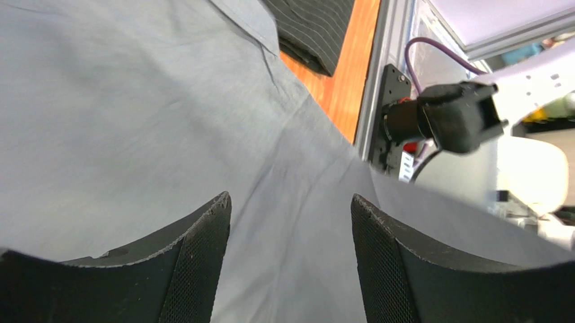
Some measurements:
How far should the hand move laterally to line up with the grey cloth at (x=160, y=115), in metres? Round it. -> Estimate: 0.12 m to the left.
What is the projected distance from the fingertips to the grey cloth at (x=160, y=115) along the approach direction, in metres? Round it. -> About 0.13 m.
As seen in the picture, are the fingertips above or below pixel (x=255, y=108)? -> The fingertips appear below pixel (x=255, y=108) in the picture.
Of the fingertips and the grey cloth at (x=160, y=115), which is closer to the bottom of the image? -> The fingertips are closer to the bottom edge than the grey cloth at (x=160, y=115).
